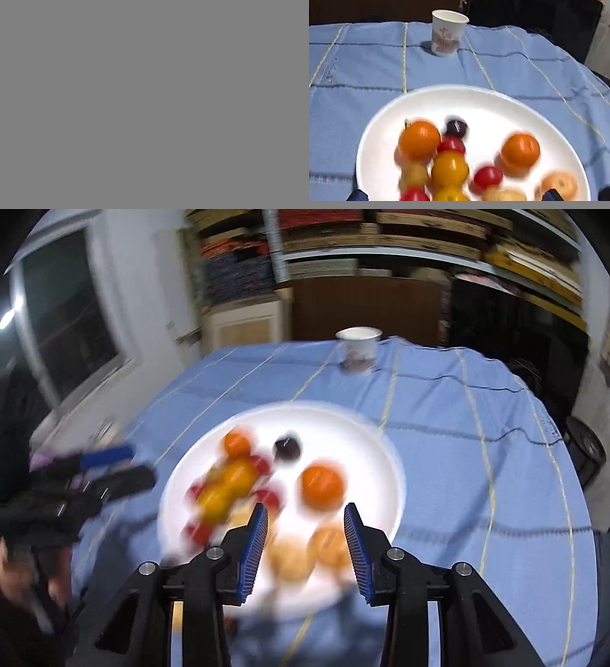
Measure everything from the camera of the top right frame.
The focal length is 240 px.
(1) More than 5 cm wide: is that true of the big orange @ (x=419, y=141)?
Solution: No
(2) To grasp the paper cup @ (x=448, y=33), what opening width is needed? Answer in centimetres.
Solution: 6.1 cm
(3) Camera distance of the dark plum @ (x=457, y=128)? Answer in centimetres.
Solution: 26.9 cm
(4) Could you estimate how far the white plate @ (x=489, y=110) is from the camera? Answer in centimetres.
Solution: 33.2 cm
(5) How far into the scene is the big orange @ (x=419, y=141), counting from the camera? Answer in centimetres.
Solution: 23.1 cm
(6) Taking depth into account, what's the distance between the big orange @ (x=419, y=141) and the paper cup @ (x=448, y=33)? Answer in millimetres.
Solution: 283 mm
